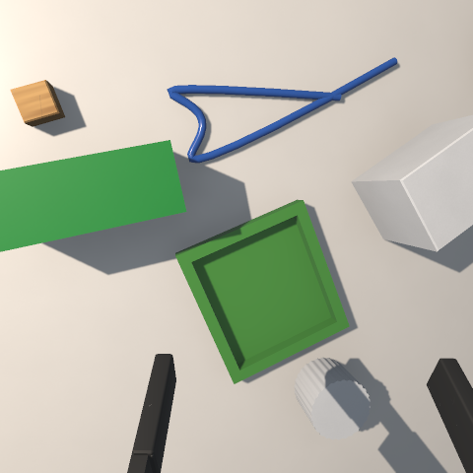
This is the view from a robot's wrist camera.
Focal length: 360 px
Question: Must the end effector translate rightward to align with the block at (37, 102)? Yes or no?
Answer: no

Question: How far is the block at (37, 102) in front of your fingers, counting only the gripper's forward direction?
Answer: 0.127 metres

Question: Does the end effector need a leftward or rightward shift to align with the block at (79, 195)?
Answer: left

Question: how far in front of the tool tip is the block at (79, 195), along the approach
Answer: 0.080 metres

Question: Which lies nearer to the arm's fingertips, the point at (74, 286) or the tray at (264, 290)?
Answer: the tray at (264, 290)

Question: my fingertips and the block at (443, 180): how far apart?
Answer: 0.145 metres

